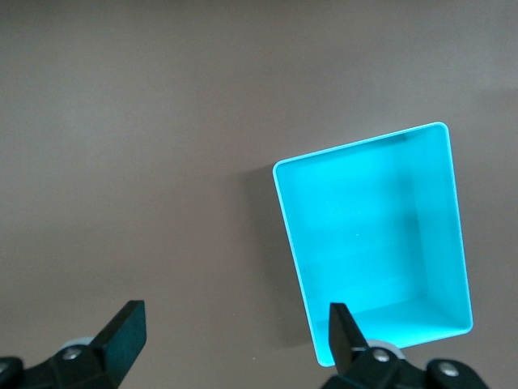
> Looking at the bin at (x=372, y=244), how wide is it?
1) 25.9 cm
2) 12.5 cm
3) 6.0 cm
1
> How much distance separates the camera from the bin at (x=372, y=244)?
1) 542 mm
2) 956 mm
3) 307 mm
1
